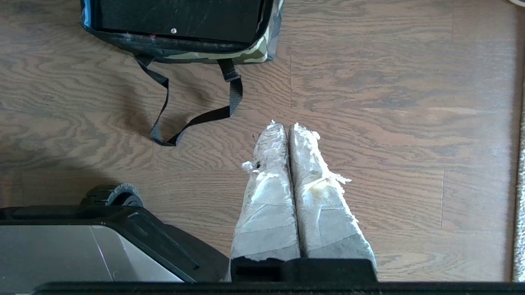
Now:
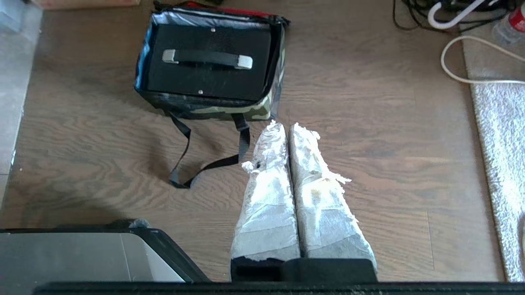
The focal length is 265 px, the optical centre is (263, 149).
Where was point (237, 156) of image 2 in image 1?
[228, 108]
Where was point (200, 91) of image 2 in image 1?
[173, 30]
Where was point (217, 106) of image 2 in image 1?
[197, 51]
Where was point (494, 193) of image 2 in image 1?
[524, 150]
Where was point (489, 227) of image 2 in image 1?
[510, 186]
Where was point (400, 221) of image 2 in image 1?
[413, 181]
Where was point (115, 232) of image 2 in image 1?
[82, 225]
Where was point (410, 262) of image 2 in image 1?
[417, 221]
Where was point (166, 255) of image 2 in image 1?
[148, 247]
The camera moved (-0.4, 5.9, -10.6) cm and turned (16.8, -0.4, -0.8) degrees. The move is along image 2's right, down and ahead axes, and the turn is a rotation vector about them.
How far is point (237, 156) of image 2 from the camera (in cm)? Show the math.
In image 1: (228, 108)
Lens distortion: small
Without the rotation = (228, 108) rotated by (-16.8, 0.4, 0.8) degrees = (230, 186)
Disparity in y = 186 - 156 = 30 px
Pixels from centre = 186 - 149 = 37 px
Depth = (focal length · move down - pixels from centre · move ahead) / disparity = (265 · 5.9 - 37 · (-10.6)) / 30 = (1563.5 - (-392.2)) / 30 = 1955.7 / 30 = 65.2 cm
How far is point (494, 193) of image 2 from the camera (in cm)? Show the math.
In image 1: (524, 150)
Lens distortion: small
Without the rotation = (524, 150) rotated by (-16.8, 0.4, 0.8) degrees = (540, 234)
Disparity in x = 540 - 494 = 46 px
Pixels from centre = 540 - 263 = 277 px
Depth = (focal length · move right - pixels from centre · move ahead) / disparity = (265 · (-0.4) - 277 · (-10.6)) / 46 = (-106 - (-2936.2)) / 46 = 2830.2 / 46 = 61.5 cm
